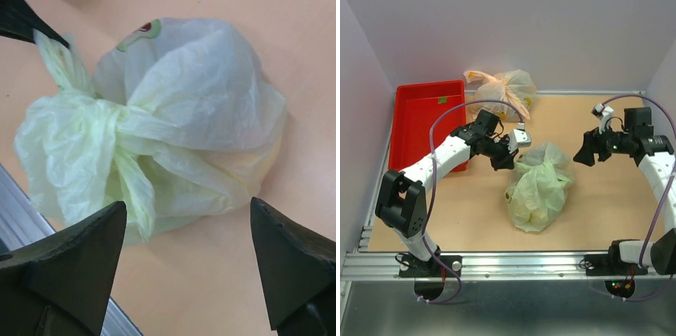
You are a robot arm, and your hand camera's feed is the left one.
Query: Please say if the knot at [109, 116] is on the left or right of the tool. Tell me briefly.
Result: I'm going with left.
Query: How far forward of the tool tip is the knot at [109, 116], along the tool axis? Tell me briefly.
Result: Looks like 8.4 cm.
